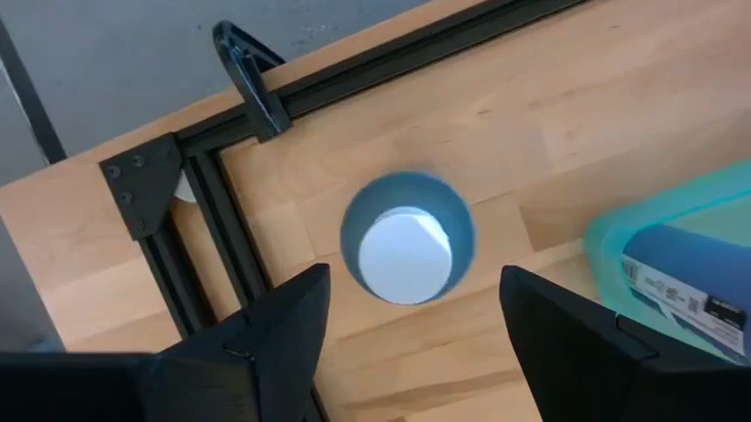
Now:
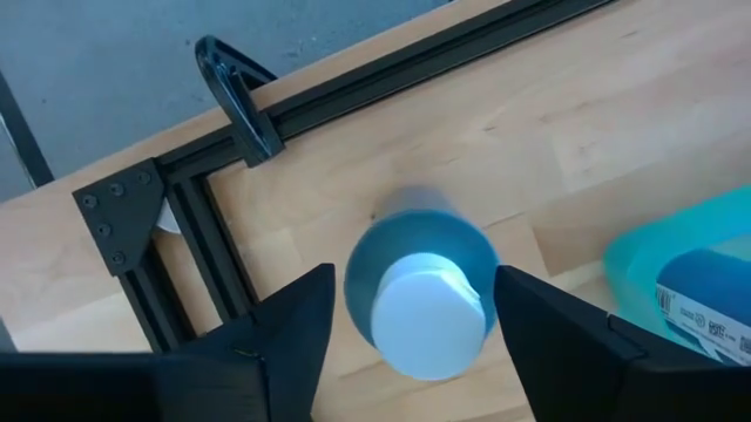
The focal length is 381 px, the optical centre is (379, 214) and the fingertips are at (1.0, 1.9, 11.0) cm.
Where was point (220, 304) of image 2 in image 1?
[231, 270]
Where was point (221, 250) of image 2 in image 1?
[232, 220]
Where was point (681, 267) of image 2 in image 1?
[648, 242]
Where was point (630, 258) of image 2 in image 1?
[605, 234]
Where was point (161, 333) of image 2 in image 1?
[177, 296]
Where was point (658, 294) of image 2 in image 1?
[626, 265]
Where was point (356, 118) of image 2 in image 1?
[359, 100]
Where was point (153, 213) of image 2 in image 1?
[171, 184]
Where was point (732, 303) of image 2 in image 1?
[687, 270]
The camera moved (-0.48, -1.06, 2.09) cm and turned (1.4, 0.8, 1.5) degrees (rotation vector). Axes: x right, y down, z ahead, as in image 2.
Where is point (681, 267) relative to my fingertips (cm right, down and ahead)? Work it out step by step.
In image 1: (648, 242)
Lens distortion: small
With the camera's turn undone = (648, 242) rotated by (-1.4, -0.8, -1.5) degrees = (641, 244)
Disparity in x = 641 - 681 = -40 px
Pixels from centre = 641 - 379 = 262 px
Depth = (focal length · move right - pixels from centre · move ahead) / disparity = (381 · (-0.48) - 262 · 2.09) / (-40) = (-182.88 - 547.58) / (-40) = -730.46 / (-40) = 18.3 cm
Right of the camera ≈ 14.7 cm
Down from the camera ≈ 2.6 cm
From the fingertips = (right, down, depth) - fingertips = (14.7, 2.6, 18.3) - (1.0, 1.9, 11.0) = (13.7, 0.7, 7.3) cm
Would the fingertips close on that exact spot? no
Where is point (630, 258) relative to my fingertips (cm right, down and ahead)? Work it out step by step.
In image 1: (605, 234)
Lens distortion: small
With the camera's turn undone = (605, 234) rotated by (-1.4, -0.8, -1.5) degrees = (599, 237)
Disparity in x = 599 - 630 = -31 px
Pixels from centre = 599 - 379 = 220 px
Depth = (focal length · move right - pixels from centre · move ahead) / disparity = (381 · (-0.48) - 220 · 2.09) / (-31) = (-182.88 - 459.8) / (-31) = -642.68 / (-31) = 20.7 cm
Right of the camera ≈ 13.8 cm
Down from the camera ≈ 2.4 cm
From the fingertips = (right, down, depth) - fingertips = (13.8, 2.4, 20.7) - (1.0, 1.9, 11.0) = (12.8, 0.5, 9.7) cm
Would the fingertips close on that exact spot? no
